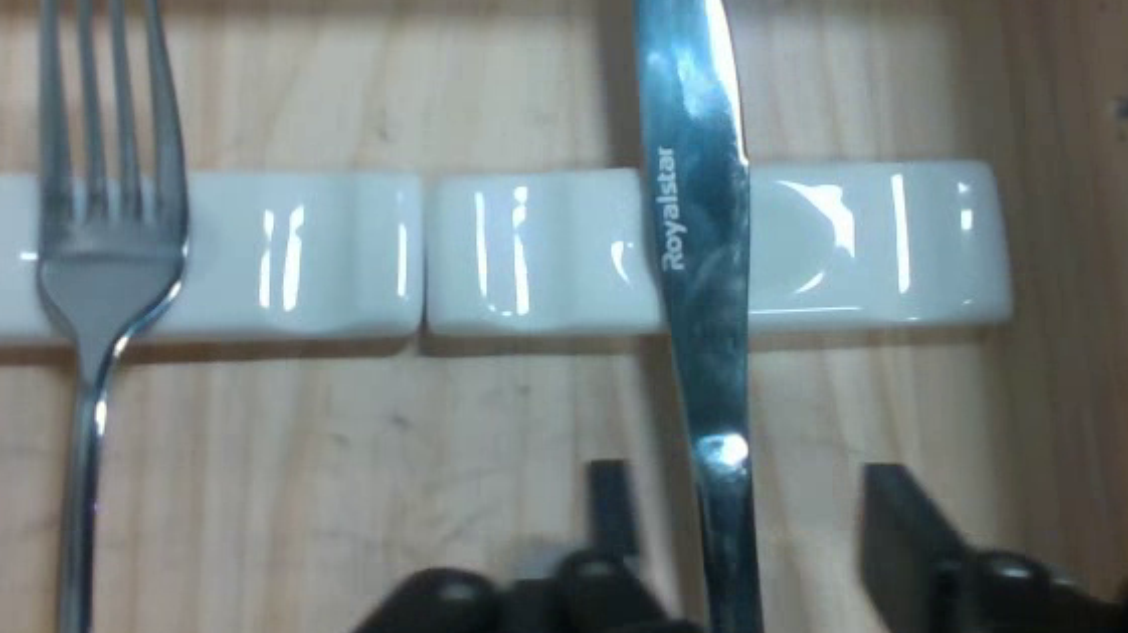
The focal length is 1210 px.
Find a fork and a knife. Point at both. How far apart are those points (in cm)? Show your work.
Fork: pixel (111, 236), depth ≈ 23.2 cm
Knife: pixel (692, 133), depth ≈ 24.4 cm
Offset across the image ≈ 11.4 cm
Depth offset = 24.4 - 23.2 = 1.2 cm
Distance = √(offset across the image² + depth offset²) = √(11.4² + 1.2²) = 11.5 cm
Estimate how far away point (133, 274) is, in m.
0.231
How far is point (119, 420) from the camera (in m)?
0.236
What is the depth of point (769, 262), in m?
0.238
